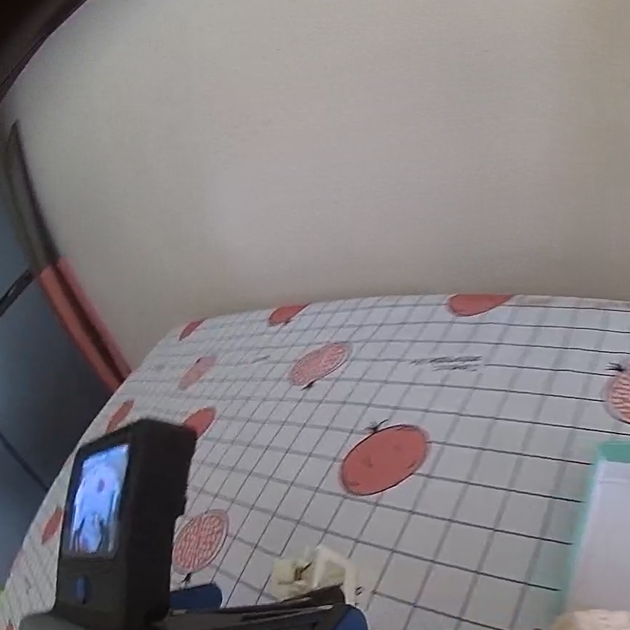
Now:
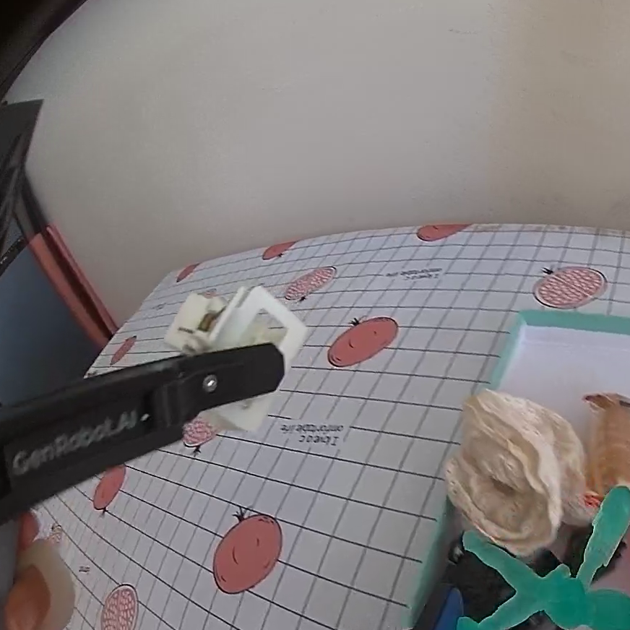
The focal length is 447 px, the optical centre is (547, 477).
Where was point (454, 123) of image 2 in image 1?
[491, 169]
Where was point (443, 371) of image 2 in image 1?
[493, 519]
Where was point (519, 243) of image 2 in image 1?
[577, 324]
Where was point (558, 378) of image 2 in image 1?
out of view
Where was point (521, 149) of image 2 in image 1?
[573, 203]
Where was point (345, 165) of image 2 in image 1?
[362, 216]
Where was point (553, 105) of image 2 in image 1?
[613, 149]
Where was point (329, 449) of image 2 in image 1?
hidden
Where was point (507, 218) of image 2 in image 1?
[555, 287]
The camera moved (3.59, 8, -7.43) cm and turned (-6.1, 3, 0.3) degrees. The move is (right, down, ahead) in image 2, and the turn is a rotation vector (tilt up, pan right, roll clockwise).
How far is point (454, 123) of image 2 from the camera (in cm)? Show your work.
Match in image 1: (491, 169)
Lens distortion: too large to triangulate
Estimated depth ≈ 39.6 cm
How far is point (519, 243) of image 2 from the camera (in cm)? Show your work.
Match in image 1: (577, 324)
Lens distortion: too large to triangulate
Estimated depth ≈ 43.1 cm
